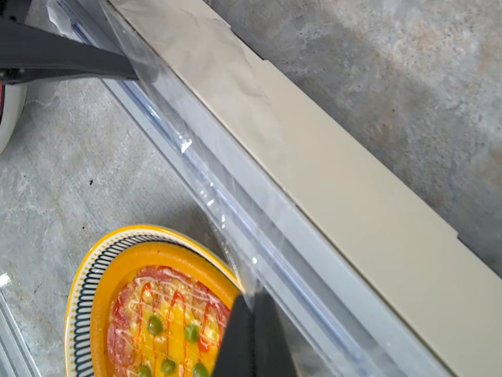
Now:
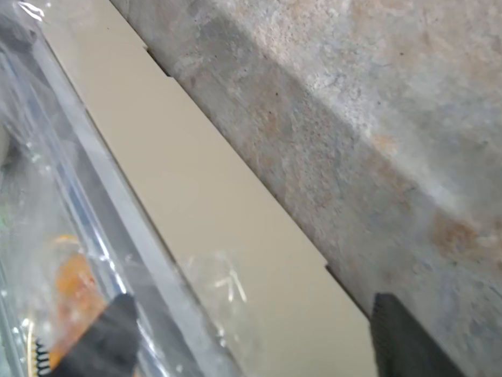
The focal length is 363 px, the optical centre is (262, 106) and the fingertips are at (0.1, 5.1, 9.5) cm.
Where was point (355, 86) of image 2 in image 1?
[476, 112]
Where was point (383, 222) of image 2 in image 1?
[492, 220]
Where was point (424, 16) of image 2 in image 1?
out of view
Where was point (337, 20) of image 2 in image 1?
[464, 57]
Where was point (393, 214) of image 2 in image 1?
out of view
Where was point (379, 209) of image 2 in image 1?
[489, 210]
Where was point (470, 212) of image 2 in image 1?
out of view
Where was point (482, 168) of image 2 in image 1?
out of view
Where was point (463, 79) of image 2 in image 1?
out of view
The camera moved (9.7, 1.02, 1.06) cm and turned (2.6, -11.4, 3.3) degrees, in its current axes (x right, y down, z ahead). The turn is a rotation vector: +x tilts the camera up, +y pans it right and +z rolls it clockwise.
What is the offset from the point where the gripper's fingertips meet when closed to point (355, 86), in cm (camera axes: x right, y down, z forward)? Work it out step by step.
Match in image 1: (476, 112)
Lens distortion: small
Without the rotation = (476, 112) rotated by (-2.6, 11.4, -3.3) degrees = (589, 114)
Disparity in x = 589 - 355 = 234 px
Pixels from centre = 589 - 262 = 327 px
Depth = (focal length * move right - pixels from centre * move ahead) / disparity = (363 * 9.7 - 327 * 1.06) / 234 = (3521.1 - 346.62) / 234 = 3174.48 / 234 = 13.6 cm
Right of the camera = (x - centre x) * depth / focal length = (355 - 262) * 13.6 / 363 = 3.5 cm
Down from the camera = (y - centre y) * depth / focal length = (86 - 106) * 13.6 / 363 = -0.7 cm
From the fingertips = (right, down, depth) - fingertips = (3.5, -0.7, 13.6) - (0.1, 5.1, 9.5) = (3.4, -5.8, 4.1) cm
Would closing now pinch that exact spot? no
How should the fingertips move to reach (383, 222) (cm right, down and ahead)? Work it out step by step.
Match in image 1: (492, 220)
Lens distortion: small
Without the rotation = (492, 220) rotated by (-2.6, 11.4, -3.3) degrees = (623, 242)
Disparity in x = 623 - 383 = 240 px
Pixels from centre = 623 - 262 = 361 px
Depth = (focal length * move right - pixels from centre * move ahead) / disparity = (363 * 9.7 - 361 * 1.06) / 240 = (3521.1 - 382.66) / 240 = 3138.44 / 240 = 13.1 cm
Right of the camera ~ 4.4 cm
Down from the camera ~ 3.9 cm
From the fingertips = (right, down, depth) - fingertips = (4.4, 3.9, 13.1) - (0.1, 5.1, 9.5) = (4.3, -1.2, 3.6) cm
Would closing now pinch that exact spot? no
